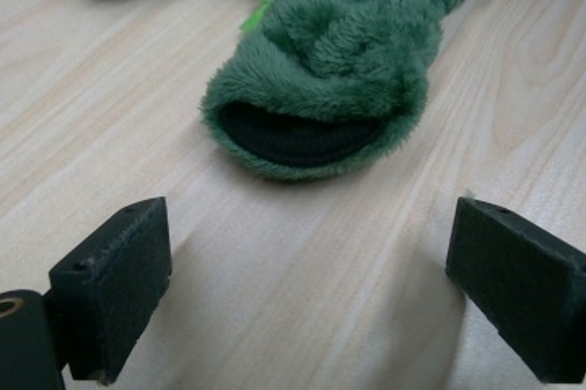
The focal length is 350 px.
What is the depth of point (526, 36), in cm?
14.9
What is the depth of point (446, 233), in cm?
10.9
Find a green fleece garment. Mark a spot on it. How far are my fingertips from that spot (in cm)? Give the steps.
Where the fingertips would meet: pixel (308, 218), depth ~ 11.4 cm
Green fleece garment: pixel (313, 103), depth ~ 9.9 cm
Forward = object depth - fingertip depth = 9.9 - 11.4 = -1.5 cm
Right of the fingertips ~ 0.0 cm
Down from the fingertips ~ -3.3 cm
Total distance = sqrt(forward**2 + right**2 + down**2) = sqrt((-1.5)**2 + 0.0**2 + (-3.3)**2) = 3.6 cm
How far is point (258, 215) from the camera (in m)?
0.112
